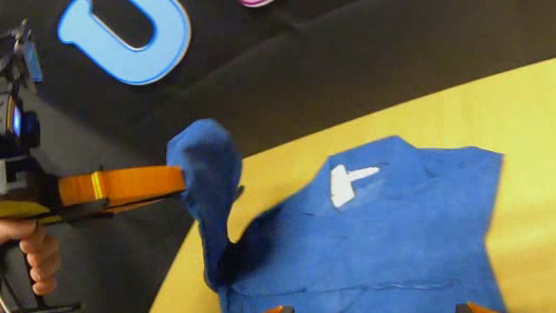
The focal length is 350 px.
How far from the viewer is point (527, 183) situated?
29.3 centimetres

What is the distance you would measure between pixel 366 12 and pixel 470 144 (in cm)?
26.8

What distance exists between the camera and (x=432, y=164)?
412mm

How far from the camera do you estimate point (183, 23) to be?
0.565 metres

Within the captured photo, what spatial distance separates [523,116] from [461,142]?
100mm

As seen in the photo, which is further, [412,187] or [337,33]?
[337,33]

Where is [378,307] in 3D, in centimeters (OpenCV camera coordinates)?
(9.7, 17.8, 30.7)

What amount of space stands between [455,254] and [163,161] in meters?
0.902

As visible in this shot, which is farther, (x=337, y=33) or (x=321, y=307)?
(x=337, y=33)

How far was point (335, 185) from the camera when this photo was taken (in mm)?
544

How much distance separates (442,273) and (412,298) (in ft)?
0.137

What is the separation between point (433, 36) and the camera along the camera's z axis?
0.446m

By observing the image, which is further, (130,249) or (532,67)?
(130,249)

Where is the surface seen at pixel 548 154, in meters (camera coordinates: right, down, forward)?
(0.306, -0.005, 0.298)

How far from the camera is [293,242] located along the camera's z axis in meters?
0.511

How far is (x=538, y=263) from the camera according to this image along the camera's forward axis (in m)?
0.224

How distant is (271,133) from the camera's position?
30.66 inches

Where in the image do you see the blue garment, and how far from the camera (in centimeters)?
(381, 288), 32.4 centimeters
